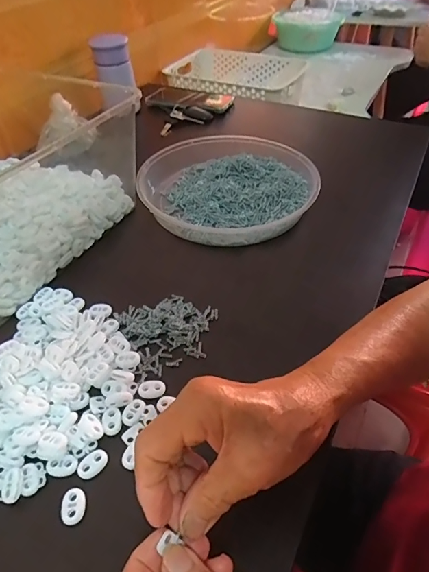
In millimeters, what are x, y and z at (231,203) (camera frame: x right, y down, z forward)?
(22, -108, 519)

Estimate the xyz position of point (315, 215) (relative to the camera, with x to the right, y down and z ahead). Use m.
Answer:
(0.123, -0.085, 0.483)

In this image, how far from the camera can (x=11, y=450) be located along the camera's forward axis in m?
0.294

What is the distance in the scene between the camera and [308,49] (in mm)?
1366

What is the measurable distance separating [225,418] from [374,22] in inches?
70.58

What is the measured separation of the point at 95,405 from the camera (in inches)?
12.80

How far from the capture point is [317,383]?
240 mm

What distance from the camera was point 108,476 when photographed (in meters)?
0.289

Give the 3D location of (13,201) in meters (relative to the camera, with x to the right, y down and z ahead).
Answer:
(-0.240, -0.100, 0.473)

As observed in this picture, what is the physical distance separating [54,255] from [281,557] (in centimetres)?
46.1

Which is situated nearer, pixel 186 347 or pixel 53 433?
pixel 53 433

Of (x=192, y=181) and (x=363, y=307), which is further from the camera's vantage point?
(x=192, y=181)

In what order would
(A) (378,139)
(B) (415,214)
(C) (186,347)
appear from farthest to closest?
(B) (415,214) > (A) (378,139) > (C) (186,347)

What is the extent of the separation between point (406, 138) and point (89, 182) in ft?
1.657

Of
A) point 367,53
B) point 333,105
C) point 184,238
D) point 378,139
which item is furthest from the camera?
point 367,53

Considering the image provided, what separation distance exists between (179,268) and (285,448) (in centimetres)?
28.3

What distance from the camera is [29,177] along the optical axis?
0.513 m

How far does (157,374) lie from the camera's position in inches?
13.77

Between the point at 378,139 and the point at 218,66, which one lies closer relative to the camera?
the point at 378,139

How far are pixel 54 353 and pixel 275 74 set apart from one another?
931mm

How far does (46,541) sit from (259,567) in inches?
13.76

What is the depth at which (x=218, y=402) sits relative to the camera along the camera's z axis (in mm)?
207

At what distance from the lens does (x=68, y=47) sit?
675 millimetres
